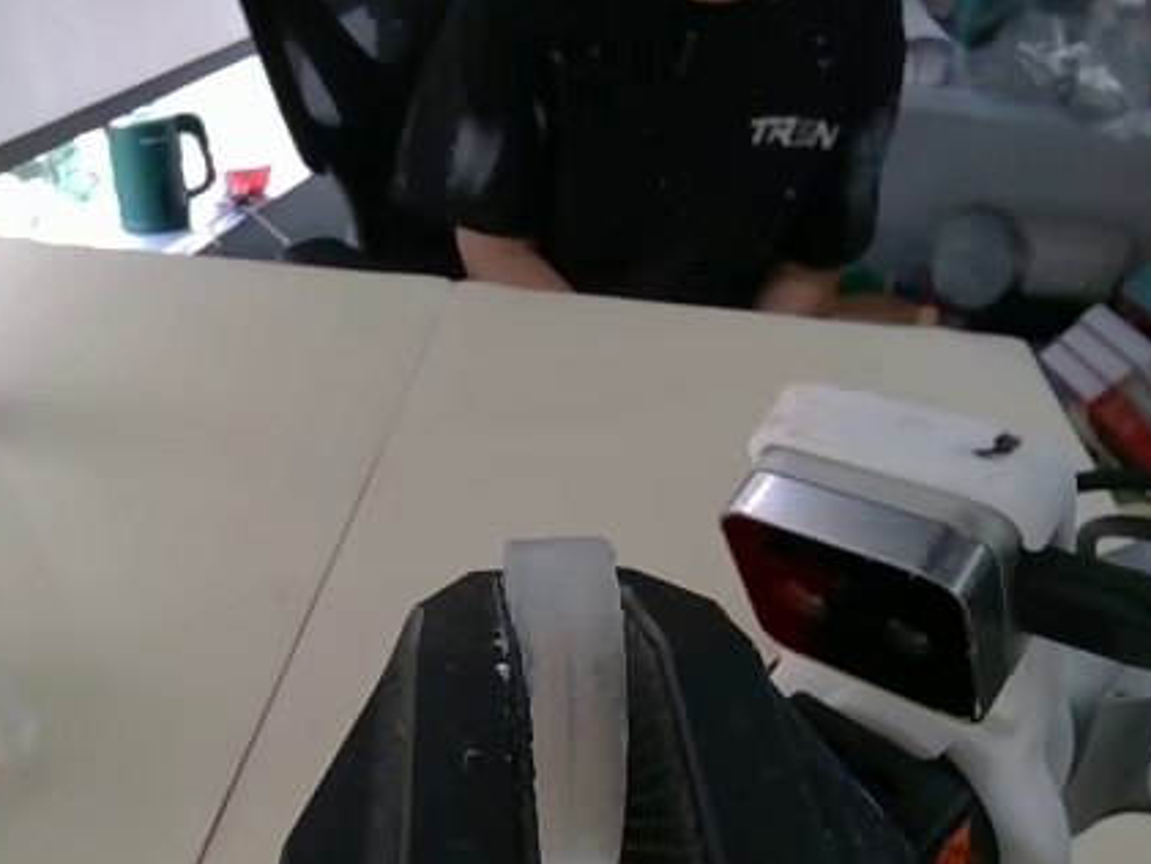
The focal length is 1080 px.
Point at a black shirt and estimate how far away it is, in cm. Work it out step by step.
Location: (679, 146)
Edge pixels: (435, 52), (894, 106)
Size in pixels = √((894 - 435)² + (106 - 52)²) = 462 px
True size ≈ 40.2 cm
Depth = focal length · true size / size in pixels = 1080 · 40.2 / 462 = 94.0 cm
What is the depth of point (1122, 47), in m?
1.293
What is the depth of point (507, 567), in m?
0.095
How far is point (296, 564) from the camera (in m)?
0.486
